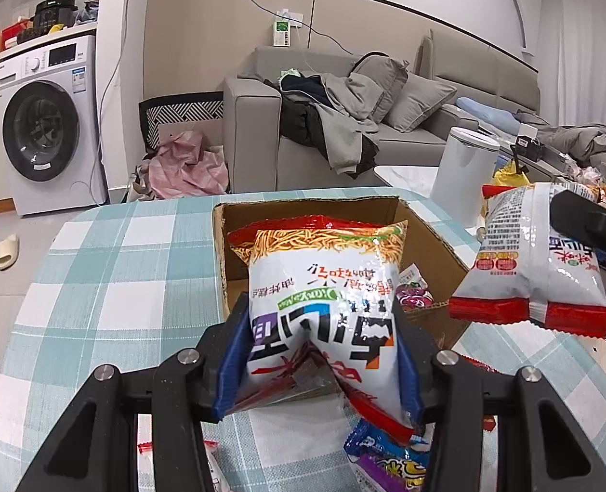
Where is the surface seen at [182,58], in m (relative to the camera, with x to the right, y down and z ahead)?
(-0.764, -1.132, 1.454)

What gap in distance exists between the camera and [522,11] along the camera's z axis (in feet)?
5.998

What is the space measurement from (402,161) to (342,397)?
4.927ft

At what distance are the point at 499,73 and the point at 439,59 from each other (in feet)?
3.075

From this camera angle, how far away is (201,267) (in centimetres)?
38.2

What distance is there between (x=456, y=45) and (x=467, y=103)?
590mm

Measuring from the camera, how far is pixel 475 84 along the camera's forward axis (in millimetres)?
2150

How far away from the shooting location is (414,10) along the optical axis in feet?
5.461

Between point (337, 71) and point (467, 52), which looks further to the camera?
point (467, 52)

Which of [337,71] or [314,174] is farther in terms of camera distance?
[337,71]

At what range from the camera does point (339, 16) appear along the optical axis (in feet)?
5.214

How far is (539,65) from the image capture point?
2271mm

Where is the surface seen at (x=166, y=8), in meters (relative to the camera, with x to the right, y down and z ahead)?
(-0.848, -1.380, 1.197)

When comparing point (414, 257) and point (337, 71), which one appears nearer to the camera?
point (414, 257)

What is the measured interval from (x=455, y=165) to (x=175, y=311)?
0.699 m

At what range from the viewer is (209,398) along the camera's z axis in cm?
6.6

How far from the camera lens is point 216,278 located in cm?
36.8
